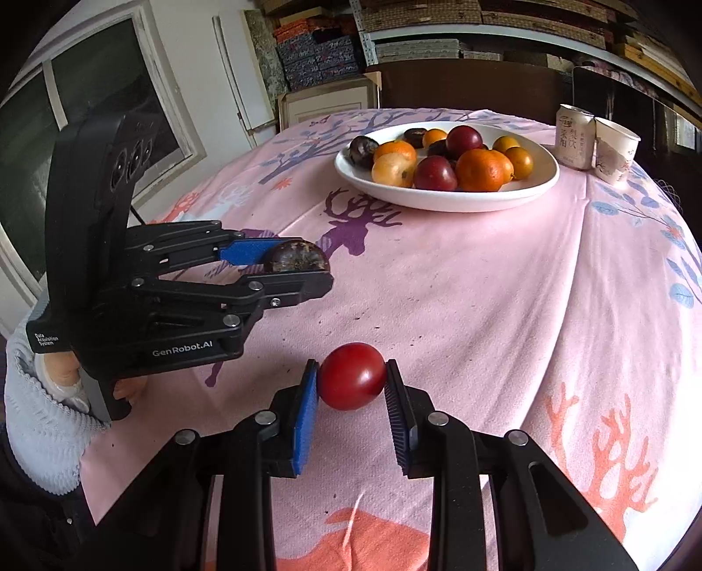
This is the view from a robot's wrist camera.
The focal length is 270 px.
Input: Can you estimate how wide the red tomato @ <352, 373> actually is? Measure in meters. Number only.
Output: 0.031
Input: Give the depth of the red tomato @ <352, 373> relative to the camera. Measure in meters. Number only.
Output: 0.106
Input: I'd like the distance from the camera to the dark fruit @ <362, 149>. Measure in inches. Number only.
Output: 10.8
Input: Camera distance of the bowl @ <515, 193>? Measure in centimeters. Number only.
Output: 17.0
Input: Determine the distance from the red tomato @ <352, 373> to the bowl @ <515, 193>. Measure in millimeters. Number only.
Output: 180
